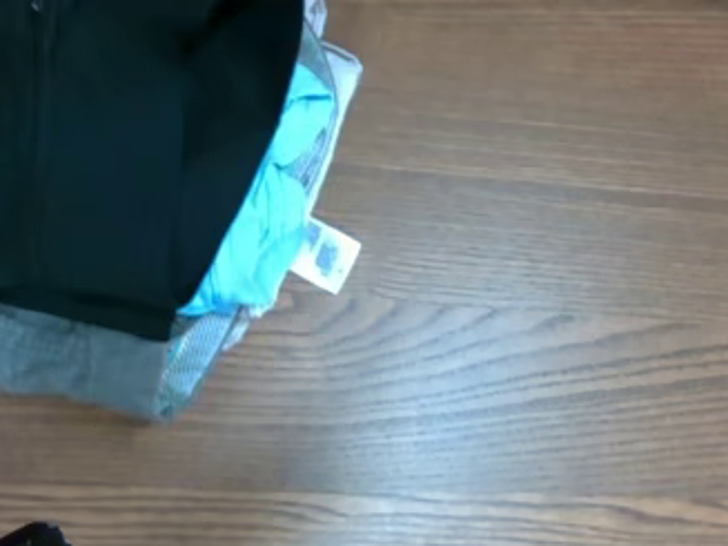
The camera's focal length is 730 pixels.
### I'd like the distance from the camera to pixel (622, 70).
52.4 cm

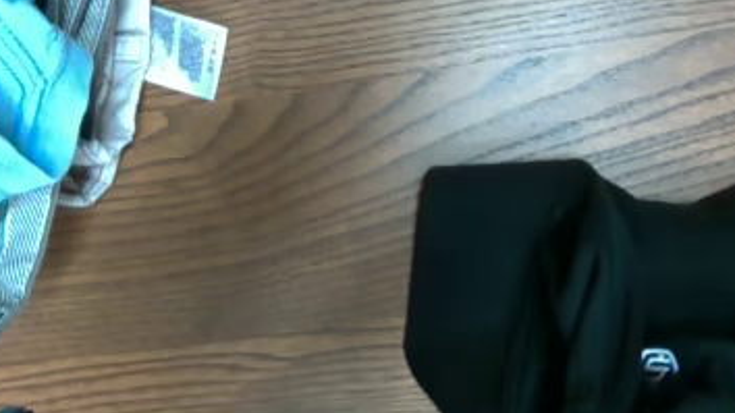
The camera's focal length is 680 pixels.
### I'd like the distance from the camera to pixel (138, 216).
34.6 cm

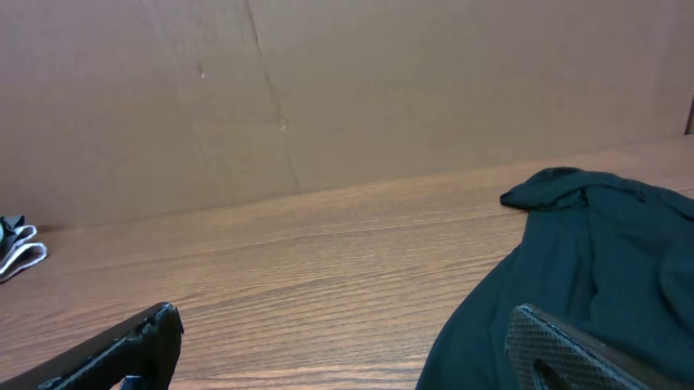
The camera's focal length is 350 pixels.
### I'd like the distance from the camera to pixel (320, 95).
56.8 cm

